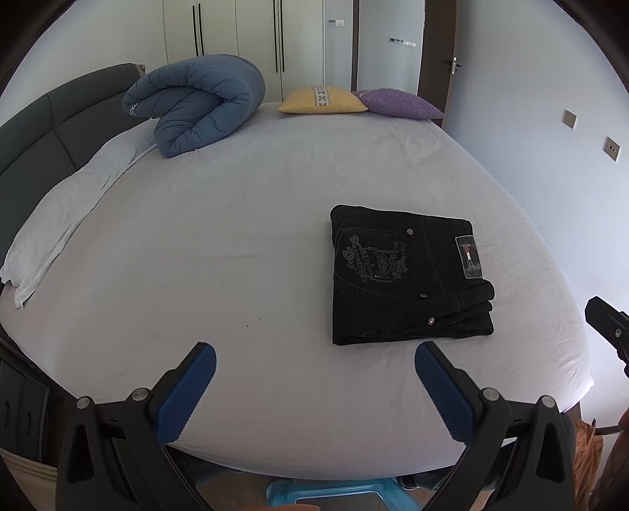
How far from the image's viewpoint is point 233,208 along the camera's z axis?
0.518 m

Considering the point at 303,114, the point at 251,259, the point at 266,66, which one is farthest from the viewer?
the point at 266,66

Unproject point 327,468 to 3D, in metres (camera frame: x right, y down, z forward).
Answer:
(0.013, 0.232, 0.204)

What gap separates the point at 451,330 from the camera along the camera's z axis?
29.6cm

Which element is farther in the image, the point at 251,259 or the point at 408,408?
the point at 251,259

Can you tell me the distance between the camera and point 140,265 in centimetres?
39.8

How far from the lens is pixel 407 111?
969 mm

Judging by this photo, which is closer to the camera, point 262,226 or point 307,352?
point 307,352

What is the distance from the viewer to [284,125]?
0.942m

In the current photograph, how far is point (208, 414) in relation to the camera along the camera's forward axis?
9.48 inches

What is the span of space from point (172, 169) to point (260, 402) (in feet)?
2.599

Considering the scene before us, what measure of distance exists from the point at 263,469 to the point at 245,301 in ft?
0.806

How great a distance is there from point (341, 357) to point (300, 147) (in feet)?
2.299

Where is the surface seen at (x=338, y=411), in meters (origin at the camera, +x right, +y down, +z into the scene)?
(0.027, 0.175, 0.253)

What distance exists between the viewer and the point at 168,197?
0.561 metres

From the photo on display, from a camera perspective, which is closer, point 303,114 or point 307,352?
point 307,352

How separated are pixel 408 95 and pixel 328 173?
0.865 metres

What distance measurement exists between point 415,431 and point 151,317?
1.396ft

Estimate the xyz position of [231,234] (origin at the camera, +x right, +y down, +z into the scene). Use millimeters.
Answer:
(-170, -65, 459)

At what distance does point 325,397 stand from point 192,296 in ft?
0.848

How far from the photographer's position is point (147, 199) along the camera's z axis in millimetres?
563

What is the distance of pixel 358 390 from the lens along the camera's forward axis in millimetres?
268

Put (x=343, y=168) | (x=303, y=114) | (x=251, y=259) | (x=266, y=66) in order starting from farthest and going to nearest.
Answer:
(x=266, y=66) → (x=303, y=114) → (x=343, y=168) → (x=251, y=259)
